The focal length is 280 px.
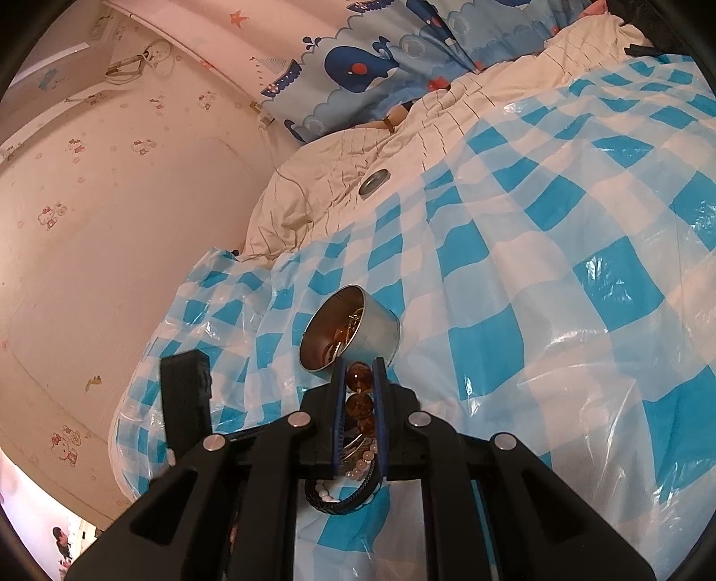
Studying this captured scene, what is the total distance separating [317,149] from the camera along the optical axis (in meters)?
0.999

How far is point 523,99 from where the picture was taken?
1.066 feet

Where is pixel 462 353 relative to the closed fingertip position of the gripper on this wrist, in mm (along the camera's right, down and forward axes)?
(71, 1, 52)

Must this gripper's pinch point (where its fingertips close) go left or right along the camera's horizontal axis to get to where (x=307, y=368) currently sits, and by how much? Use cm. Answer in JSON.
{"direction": "left", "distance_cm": 5.3}

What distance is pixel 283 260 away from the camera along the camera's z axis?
22.83 inches

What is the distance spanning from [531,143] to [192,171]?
1.246 m

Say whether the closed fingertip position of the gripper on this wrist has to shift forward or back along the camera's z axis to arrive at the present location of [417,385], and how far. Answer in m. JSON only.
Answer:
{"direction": "forward", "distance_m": 0.065}

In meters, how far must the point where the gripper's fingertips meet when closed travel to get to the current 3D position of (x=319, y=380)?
0.185

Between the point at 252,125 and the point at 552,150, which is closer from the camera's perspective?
the point at 552,150

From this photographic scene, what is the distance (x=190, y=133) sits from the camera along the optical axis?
3.203 feet

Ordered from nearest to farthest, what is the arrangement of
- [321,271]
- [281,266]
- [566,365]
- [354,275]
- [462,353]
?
1. [566,365]
2. [462,353]
3. [354,275]
4. [321,271]
5. [281,266]

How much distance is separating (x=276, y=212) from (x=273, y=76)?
2.037 ft

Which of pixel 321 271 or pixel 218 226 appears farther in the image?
pixel 218 226

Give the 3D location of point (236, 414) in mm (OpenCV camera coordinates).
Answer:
(-206, 190, 401)

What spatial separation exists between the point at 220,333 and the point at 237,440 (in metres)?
0.496

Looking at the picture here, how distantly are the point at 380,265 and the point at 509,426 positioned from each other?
0.274 metres

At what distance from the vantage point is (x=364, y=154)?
83.5cm

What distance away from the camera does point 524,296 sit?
16.4 centimetres

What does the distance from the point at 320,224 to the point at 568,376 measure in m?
0.759

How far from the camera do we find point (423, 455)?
6.5cm

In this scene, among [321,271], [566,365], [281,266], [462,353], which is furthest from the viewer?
[281,266]

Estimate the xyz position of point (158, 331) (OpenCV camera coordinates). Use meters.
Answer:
(-0.476, 0.075, 0.526)

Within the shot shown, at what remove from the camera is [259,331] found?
0.429 meters

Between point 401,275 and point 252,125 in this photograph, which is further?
point 252,125

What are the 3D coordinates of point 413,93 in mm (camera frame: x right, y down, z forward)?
(197, -751, 778)

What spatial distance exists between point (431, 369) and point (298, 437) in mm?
140

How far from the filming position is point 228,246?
1.020 meters
